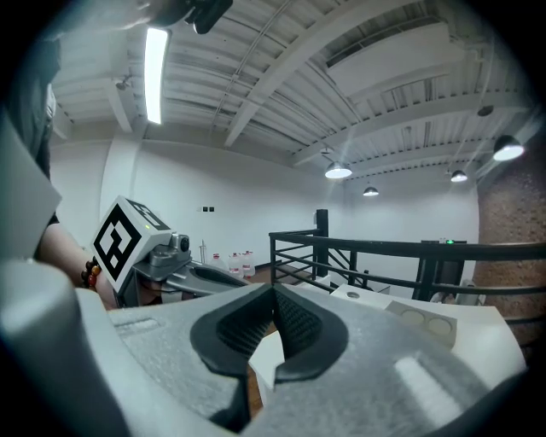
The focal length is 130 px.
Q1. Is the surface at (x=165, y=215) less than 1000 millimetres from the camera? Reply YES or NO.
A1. NO.

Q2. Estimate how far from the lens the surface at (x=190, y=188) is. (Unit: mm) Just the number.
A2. 2063

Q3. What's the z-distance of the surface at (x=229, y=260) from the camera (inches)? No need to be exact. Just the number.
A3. 94

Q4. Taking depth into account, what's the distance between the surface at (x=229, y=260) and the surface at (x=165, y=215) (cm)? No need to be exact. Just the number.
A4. 144

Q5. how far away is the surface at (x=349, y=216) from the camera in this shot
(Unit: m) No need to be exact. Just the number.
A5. 5.41

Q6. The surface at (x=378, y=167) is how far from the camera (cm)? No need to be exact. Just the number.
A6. 315

